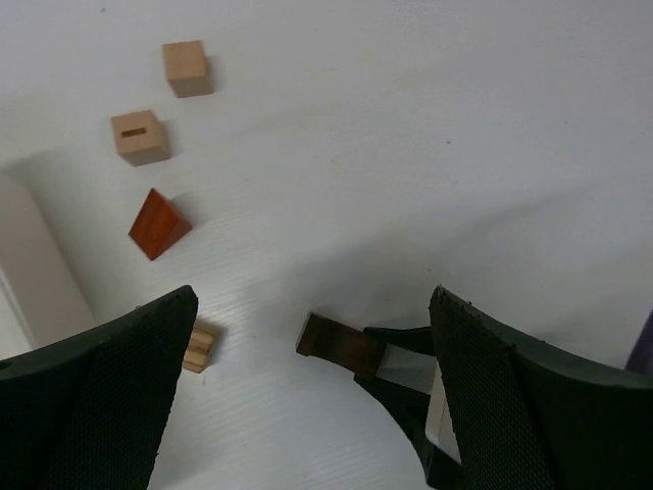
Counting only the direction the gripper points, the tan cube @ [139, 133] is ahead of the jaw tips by seventeen centimetres.
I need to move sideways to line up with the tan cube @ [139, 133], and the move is fourteen centimetres left.
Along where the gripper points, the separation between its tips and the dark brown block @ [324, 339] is five centimetres.
